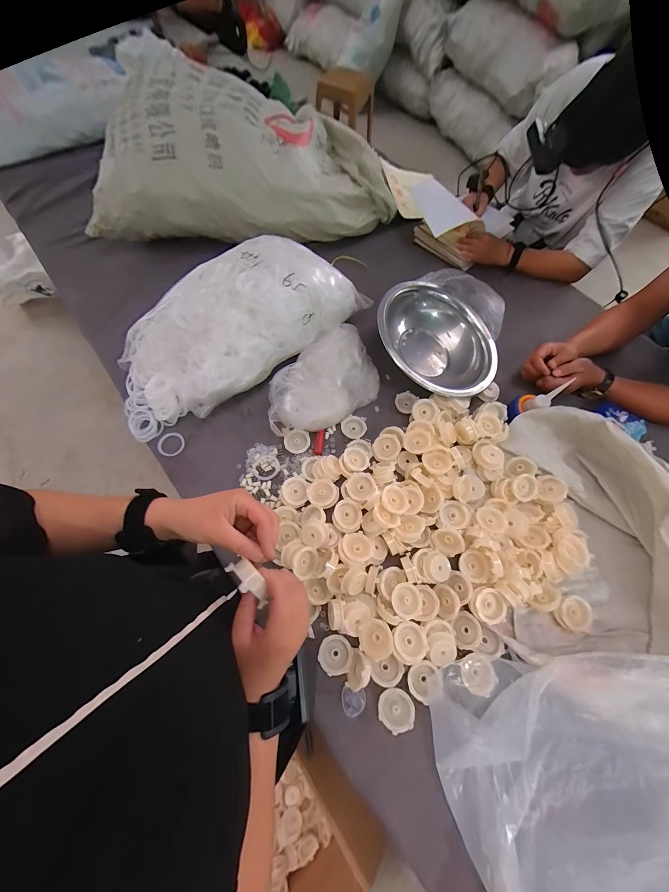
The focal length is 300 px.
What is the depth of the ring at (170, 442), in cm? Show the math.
Endpoints: (156, 444), (185, 444)
True size: about 6.0 cm
Size in the image = 185 - 156 = 29 px
Distance from the camera = focal length * true size / size in the image = 300 * 6.0 / 29 = 62.1 cm
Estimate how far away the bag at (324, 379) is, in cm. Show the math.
Endpoints: (269, 423), (369, 356)
True size: about 26.7 cm
Size in the image = sqrt((369 - 269)^2 + (423 - 356)^2) = 120 px
Distance from the camera = focal length * true size / size in the image = 300 * 26.7 / 120 = 66.8 cm
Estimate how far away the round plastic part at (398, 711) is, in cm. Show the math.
Endpoints: (396, 687), (396, 735)
True size: about 7.4 cm
Size in the image = 735 - 687 = 48 px
Distance from the camera = focal length * true size / size in the image = 300 * 7.4 / 48 = 46.2 cm
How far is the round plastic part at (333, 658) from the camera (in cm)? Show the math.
Endpoints: (335, 634), (335, 676)
True size: about 6.9 cm
Size in the image = 676 - 634 = 42 px
Distance from the camera = focal length * true size / size in the image = 300 * 6.9 / 42 = 49.3 cm
